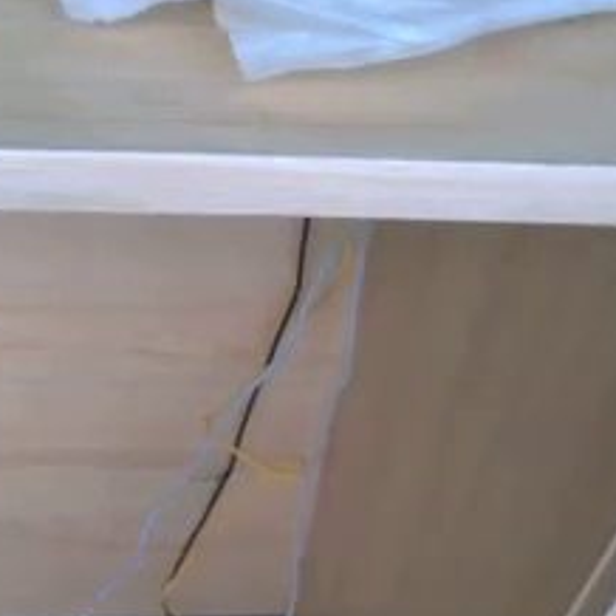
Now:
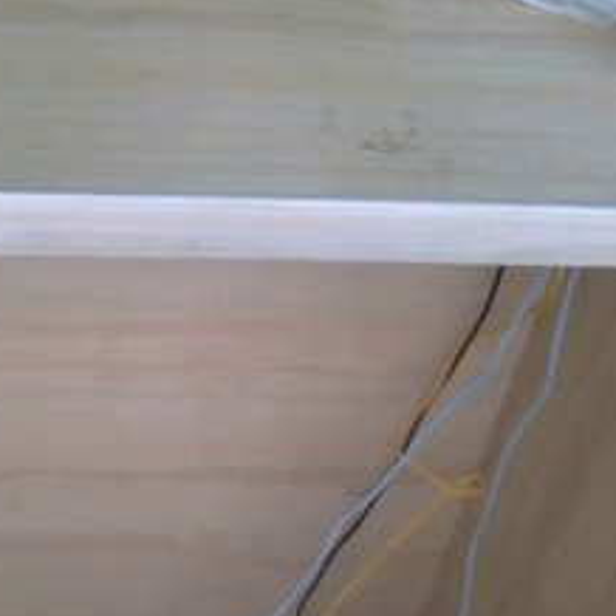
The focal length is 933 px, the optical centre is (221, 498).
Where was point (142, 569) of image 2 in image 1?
out of view
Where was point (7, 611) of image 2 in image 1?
out of view
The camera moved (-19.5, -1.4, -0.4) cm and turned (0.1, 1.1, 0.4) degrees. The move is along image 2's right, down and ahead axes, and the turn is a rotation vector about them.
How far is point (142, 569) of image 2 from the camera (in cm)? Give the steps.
Same point in image 1: out of view, so can't triangulate
Estimated depth ≈ 113.4 cm
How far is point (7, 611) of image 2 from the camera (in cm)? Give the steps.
Same point in image 1: out of view, so can't triangulate
Estimated depth ≈ 118.2 cm
